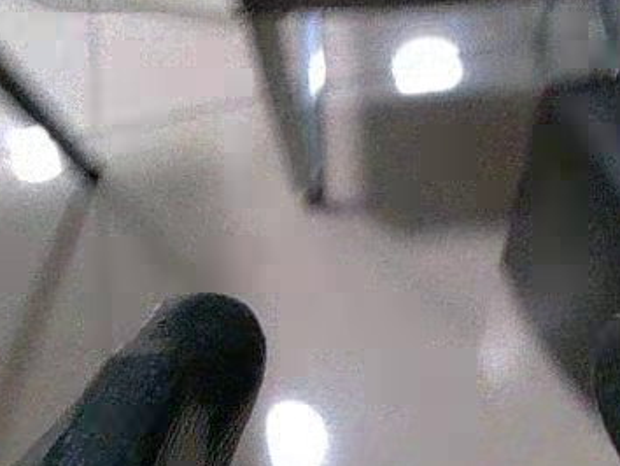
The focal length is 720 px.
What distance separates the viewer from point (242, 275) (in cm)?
80.6

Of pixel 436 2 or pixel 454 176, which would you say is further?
pixel 454 176

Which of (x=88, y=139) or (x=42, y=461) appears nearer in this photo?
(x=42, y=461)

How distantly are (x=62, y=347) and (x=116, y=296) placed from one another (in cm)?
7.9

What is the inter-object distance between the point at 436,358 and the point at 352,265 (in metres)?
0.140

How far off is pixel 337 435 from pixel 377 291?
0.161 meters

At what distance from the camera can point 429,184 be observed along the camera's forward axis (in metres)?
0.818

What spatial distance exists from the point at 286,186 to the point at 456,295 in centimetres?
23.4

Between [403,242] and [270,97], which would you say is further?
[403,242]

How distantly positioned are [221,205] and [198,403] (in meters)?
0.768

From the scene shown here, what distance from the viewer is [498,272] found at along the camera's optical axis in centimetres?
77.0

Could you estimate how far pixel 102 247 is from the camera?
2.757 feet

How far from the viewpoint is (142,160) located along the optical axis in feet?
2.867

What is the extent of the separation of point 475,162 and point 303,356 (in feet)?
0.981

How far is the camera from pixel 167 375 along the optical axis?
0.074 meters

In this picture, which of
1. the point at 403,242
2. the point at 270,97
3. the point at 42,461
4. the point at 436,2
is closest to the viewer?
the point at 42,461

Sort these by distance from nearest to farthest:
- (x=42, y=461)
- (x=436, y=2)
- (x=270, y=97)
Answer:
(x=42, y=461) < (x=436, y=2) < (x=270, y=97)

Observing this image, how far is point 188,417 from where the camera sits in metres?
0.074

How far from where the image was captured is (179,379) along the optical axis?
75 mm

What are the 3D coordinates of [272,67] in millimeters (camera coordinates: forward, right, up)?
(618, -31, 140)

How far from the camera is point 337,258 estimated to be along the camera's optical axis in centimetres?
79.9

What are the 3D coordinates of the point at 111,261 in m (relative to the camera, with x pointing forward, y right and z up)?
(0.832, -0.225, -0.034)

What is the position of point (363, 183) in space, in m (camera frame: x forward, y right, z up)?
(0.829, 0.064, 0.057)
